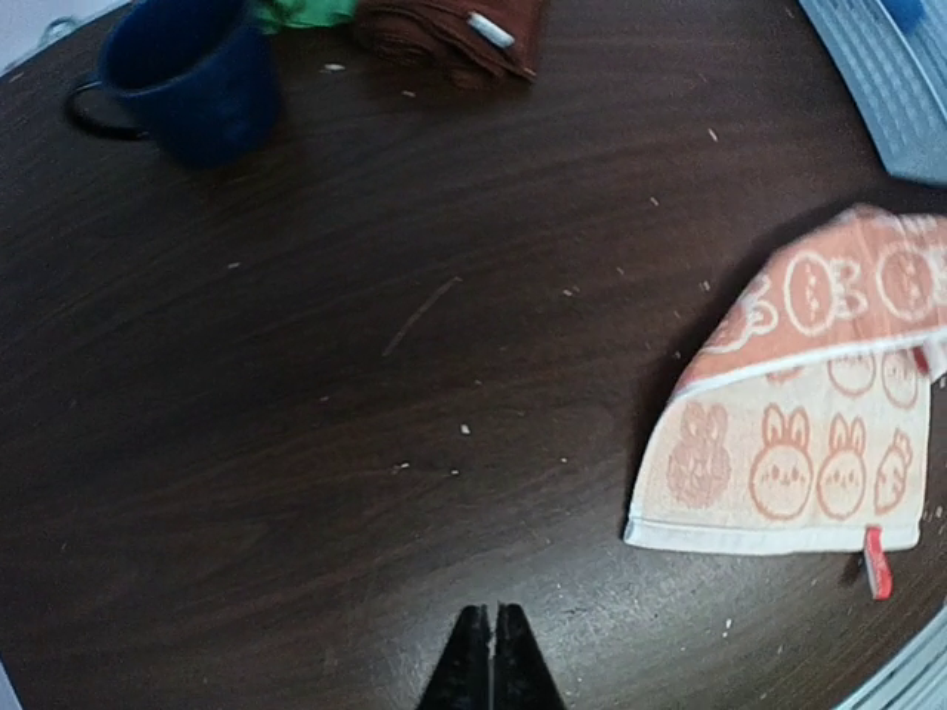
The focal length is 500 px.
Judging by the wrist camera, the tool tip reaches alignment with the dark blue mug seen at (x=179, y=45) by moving up.
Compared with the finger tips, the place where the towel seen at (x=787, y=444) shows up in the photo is higher.
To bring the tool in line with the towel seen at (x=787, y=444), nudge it right.
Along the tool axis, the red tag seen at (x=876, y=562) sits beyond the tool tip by 10.9 centimetres.
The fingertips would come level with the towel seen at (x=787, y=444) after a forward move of 15.7 centimetres.
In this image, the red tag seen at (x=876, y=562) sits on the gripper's right.
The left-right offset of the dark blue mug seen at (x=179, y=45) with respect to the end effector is 18.0 centimetres to the left.
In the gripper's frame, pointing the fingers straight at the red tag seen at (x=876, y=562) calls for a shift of 25.6 centimetres to the right and 13.0 centimetres down.
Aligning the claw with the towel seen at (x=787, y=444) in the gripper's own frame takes 17.8 centimetres to the right and 6.1 centimetres down.
